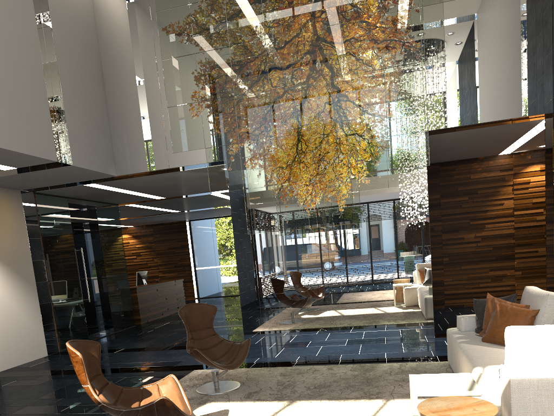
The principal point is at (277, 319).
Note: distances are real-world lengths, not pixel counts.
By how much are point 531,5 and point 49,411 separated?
731cm

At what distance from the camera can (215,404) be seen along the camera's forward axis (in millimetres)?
4506

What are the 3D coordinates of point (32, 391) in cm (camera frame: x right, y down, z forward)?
(-299, 87, 572)

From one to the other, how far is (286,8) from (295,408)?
182 inches

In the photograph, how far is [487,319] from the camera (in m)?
4.37

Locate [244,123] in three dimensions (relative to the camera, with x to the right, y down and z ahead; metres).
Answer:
(-0.40, -2.44, 5.79)

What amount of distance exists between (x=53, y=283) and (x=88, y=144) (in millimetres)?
2836

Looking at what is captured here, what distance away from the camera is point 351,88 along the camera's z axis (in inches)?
215

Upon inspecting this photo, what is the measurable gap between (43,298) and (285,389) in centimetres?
541

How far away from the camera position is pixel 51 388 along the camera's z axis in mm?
5764

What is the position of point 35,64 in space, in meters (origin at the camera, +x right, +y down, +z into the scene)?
(-2.94, -3.11, 5.68)

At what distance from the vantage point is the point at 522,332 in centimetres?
253

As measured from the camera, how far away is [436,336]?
6687 mm

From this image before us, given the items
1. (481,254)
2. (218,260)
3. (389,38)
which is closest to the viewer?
(389,38)

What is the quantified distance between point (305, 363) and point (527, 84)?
4461 mm

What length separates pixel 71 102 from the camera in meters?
6.30

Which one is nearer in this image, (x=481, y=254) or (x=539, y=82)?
(x=539, y=82)

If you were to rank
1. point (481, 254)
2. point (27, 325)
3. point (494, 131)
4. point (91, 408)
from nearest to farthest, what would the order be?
1. point (91, 408)
2. point (494, 131)
3. point (27, 325)
4. point (481, 254)

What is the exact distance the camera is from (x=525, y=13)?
18.8 ft

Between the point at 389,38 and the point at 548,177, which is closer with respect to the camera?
the point at 389,38

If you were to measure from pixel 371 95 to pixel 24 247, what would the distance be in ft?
19.5

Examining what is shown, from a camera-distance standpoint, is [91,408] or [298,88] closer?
[91,408]

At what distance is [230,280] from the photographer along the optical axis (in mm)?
16703
